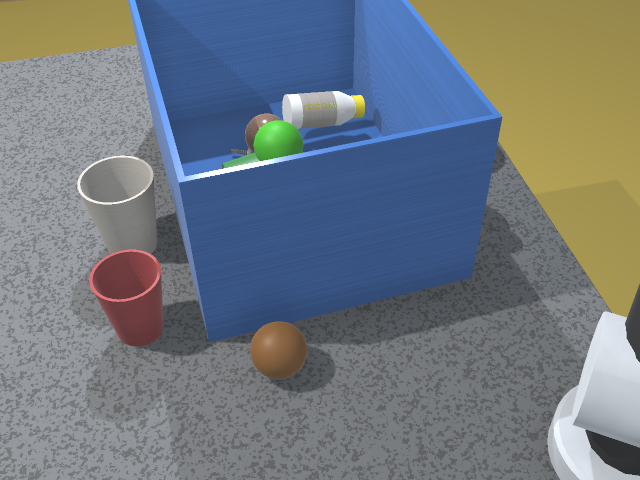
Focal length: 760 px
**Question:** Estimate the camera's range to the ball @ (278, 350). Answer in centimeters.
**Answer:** About 72.1 centimeters.

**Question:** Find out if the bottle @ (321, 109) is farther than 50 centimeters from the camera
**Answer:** Yes

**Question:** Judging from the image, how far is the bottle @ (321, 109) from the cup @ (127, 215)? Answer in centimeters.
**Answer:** About 29.6 centimeters.

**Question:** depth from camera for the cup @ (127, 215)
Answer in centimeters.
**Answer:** 81.4 centimeters.

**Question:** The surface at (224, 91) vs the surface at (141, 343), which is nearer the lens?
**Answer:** The surface at (141, 343) is closer.

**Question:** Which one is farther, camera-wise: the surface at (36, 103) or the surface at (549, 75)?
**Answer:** The farther one is the surface at (549, 75).

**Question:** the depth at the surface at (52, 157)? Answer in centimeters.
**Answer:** Roughly 101.4 centimeters.

